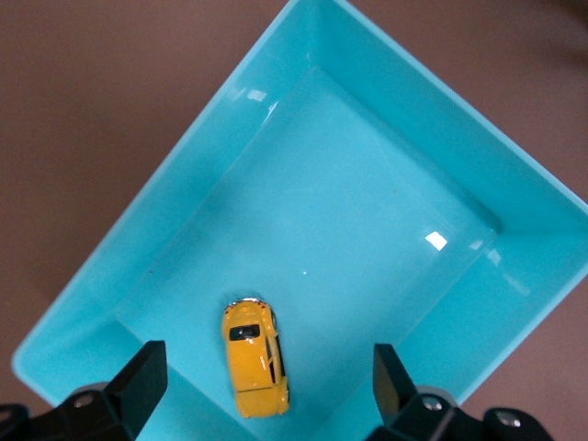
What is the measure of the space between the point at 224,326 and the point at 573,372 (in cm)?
31.3

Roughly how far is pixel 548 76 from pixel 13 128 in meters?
0.471

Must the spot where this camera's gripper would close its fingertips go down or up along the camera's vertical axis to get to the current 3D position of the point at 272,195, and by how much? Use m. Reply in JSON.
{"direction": "up", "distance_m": 0.083}

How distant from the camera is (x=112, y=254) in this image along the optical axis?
0.815 feet

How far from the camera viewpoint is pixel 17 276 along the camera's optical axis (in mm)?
331

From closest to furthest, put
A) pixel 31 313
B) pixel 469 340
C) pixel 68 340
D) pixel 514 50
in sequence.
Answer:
pixel 469 340
pixel 68 340
pixel 514 50
pixel 31 313

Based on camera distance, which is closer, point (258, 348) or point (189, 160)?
point (189, 160)

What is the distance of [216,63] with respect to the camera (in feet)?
1.009

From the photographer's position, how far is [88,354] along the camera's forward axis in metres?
0.281

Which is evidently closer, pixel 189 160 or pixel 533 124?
pixel 189 160

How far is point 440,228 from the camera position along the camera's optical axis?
308 mm

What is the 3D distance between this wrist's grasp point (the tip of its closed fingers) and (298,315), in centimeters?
16.0

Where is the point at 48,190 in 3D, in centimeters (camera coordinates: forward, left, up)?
(32.3, 22.8, 2.9)

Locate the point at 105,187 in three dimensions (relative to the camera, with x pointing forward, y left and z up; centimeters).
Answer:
(32.0, 17.3, 3.1)

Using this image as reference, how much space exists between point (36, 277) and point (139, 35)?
24.2 centimetres

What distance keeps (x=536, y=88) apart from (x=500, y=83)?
30 millimetres

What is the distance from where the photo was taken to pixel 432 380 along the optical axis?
0.243 m

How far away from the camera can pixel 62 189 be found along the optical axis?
0.322 metres

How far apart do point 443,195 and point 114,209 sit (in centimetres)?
29.3

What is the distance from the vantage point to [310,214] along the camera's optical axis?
31.4 centimetres

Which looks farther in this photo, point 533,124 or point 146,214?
point 533,124

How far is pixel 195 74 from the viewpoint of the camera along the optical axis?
309 millimetres

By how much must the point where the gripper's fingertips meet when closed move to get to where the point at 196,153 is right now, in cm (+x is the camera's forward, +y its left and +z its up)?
(8.4, 5.9, 10.7)

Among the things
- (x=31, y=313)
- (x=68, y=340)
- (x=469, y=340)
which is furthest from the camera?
(x=31, y=313)

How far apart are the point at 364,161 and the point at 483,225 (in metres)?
0.117

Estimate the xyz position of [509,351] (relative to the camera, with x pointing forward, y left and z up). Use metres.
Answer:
(0.212, -0.128, -0.078)

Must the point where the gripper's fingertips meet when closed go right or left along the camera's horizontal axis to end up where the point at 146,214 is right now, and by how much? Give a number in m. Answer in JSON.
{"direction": "left", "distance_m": 0.095}
